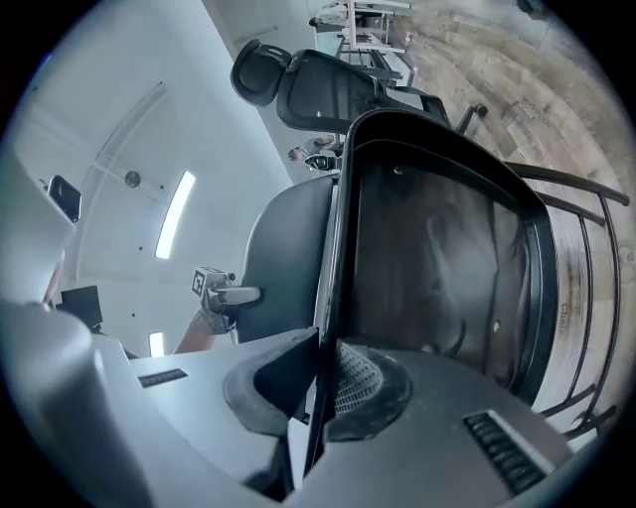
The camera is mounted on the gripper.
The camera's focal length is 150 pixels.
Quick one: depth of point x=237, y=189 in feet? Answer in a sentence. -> The depth of point x=237, y=189 is 10.8 ft.
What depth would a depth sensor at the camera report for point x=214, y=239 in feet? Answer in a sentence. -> The distance from the camera to point x=214, y=239 is 9.6 ft.
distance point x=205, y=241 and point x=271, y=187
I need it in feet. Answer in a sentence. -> Point x=205, y=241 and point x=271, y=187 sit about 7.0 ft from each other.
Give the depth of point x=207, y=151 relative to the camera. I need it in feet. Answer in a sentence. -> Seen from the camera, point x=207, y=151 lies at a depth of 7.3 ft.
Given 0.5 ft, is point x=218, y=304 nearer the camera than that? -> No
